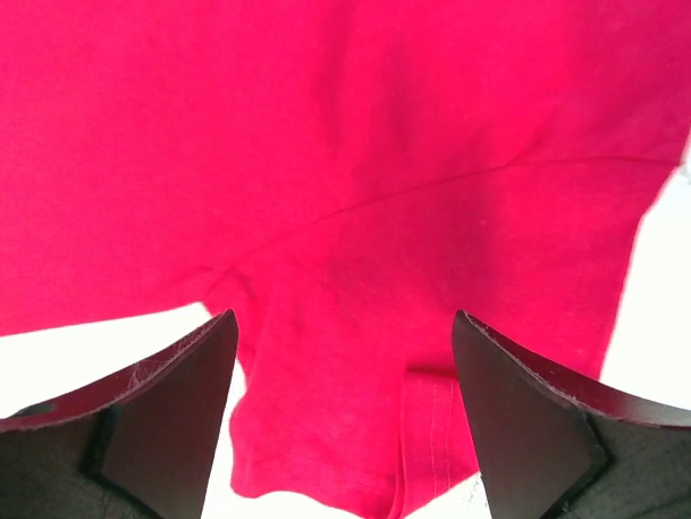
Quick one: depth of point x=195, y=90?
Options: 9cm | 30cm | 14cm | 20cm
-> 20cm
Tell me the distance from the camera to point x=252, y=90.
Options: 20cm | 13cm
-> 20cm
What distance is point x=397, y=57 from the camera at?
Options: 18cm | 32cm | 56cm
-> 18cm
Along the viewing direction, how far away is point x=413, y=340?
Options: 10cm | 21cm
-> 21cm
